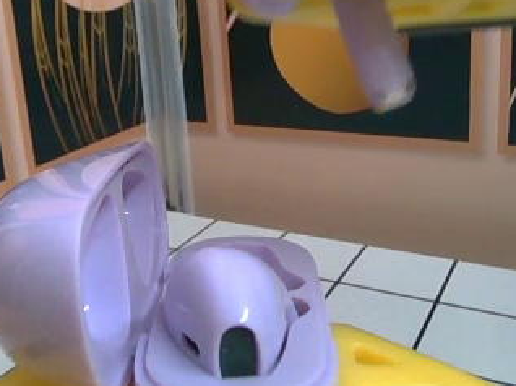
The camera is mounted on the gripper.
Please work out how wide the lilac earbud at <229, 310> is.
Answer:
1.4 cm
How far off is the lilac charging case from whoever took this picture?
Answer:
6.5 cm
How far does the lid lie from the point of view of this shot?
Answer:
6.3 cm
